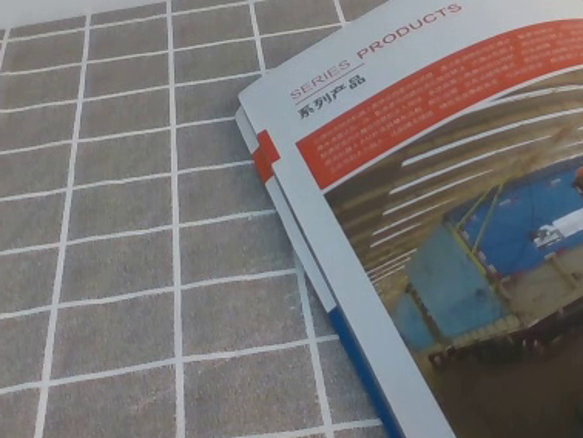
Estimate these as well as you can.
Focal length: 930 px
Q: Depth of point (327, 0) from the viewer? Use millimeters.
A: Roughly 584 millimeters.
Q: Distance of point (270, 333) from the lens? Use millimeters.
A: Around 358 millimeters.
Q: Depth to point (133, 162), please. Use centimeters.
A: Close to 46.5 centimeters.
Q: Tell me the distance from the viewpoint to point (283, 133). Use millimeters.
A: Its depth is about 439 millimeters.
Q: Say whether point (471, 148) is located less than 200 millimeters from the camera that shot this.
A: nope
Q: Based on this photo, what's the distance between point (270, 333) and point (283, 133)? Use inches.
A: Close to 4.6 inches.
